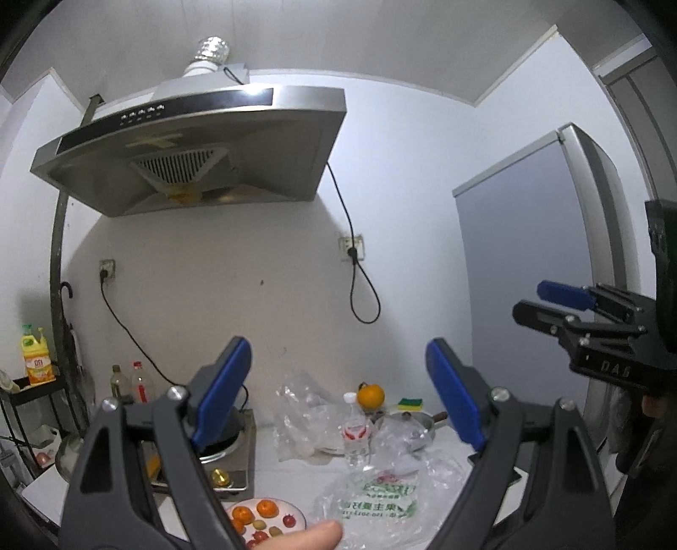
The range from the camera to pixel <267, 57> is 88.1 cm.
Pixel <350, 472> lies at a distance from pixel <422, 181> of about 110.3 cm.
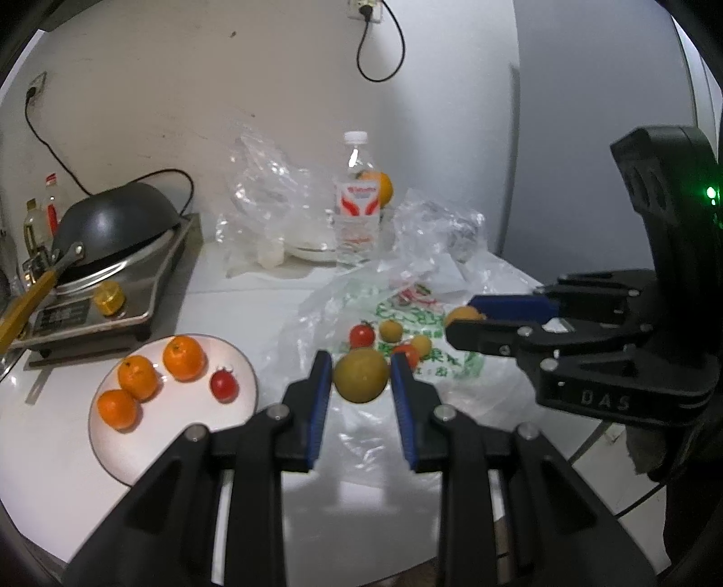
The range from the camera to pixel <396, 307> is 33.7 cm.
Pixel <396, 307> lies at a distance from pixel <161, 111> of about 67.6 cm.
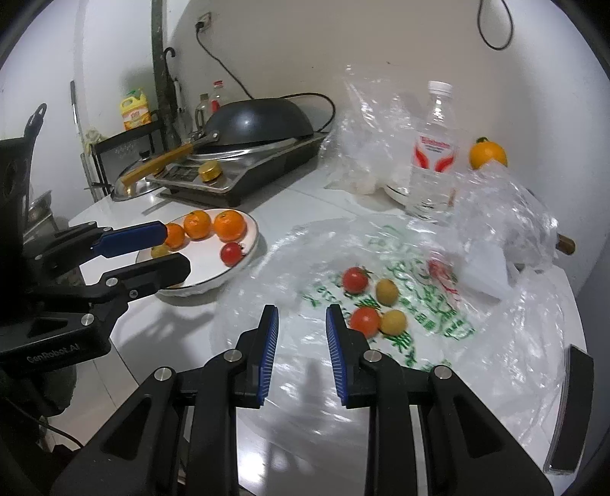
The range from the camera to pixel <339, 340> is 9.0 cm.
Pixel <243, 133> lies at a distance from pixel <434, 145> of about 38.8 cm.
